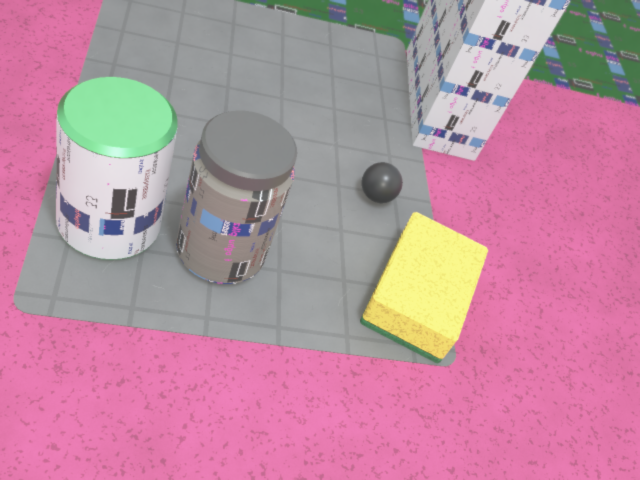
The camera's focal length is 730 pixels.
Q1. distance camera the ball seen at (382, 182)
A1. 610mm

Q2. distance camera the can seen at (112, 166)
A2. 448mm

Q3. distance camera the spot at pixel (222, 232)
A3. 487mm

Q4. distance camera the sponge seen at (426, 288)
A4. 540mm

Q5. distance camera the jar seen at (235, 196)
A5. 462mm

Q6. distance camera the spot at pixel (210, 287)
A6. 531mm

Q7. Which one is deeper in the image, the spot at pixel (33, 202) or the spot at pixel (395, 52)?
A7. the spot at pixel (395, 52)

